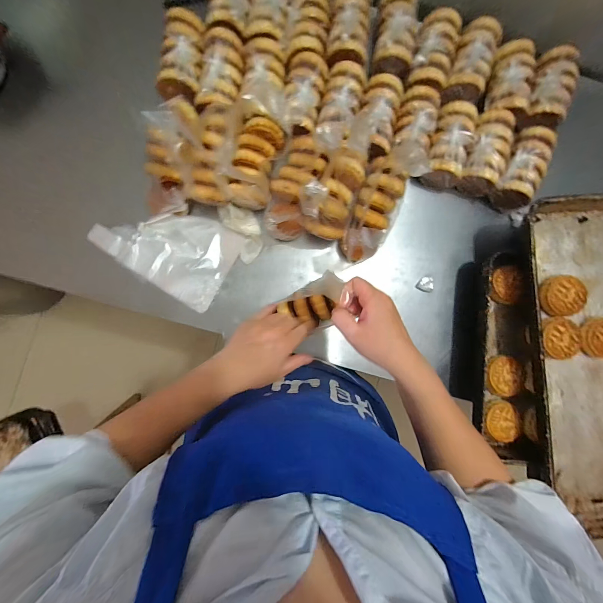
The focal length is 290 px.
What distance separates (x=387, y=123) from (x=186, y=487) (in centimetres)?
63.7

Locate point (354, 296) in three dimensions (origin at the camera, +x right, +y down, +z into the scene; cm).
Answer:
(6.8, -0.7, 37.2)

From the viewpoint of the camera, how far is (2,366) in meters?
1.36

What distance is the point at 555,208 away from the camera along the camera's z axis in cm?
57.2

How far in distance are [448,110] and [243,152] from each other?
423 millimetres

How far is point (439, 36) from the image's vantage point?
567 millimetres

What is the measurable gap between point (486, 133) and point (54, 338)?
5.852 ft

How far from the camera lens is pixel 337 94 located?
0.55m

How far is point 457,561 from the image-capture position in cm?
18.2

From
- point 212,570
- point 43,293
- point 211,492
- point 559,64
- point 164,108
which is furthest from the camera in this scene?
point 43,293

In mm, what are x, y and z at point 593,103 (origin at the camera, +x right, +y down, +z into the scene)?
(757, -513, 755)

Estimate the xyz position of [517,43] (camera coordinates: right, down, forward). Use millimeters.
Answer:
(445, -532, 600)

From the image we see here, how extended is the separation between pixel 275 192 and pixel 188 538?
1.733 ft

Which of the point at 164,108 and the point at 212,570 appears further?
the point at 164,108

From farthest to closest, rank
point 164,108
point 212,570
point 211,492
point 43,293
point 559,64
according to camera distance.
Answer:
point 43,293
point 559,64
point 164,108
point 211,492
point 212,570

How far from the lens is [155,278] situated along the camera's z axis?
1.972 feet

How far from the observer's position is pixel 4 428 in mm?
606

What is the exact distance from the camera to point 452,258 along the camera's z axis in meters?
0.64

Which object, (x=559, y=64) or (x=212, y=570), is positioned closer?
(x=212, y=570)

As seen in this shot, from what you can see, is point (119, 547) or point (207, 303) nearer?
point (119, 547)

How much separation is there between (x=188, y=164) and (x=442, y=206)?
525 millimetres

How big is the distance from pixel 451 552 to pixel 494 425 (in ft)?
1.59

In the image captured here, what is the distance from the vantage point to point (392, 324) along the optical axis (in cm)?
34.2
